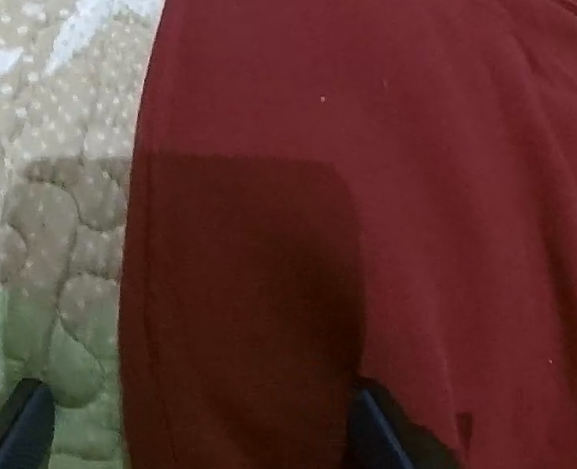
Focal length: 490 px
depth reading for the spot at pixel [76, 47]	137mm
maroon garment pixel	[405, 166]
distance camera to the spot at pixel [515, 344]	143mm
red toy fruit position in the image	not in frame
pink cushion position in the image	can't see any pink cushion
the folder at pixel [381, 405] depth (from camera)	not in the image
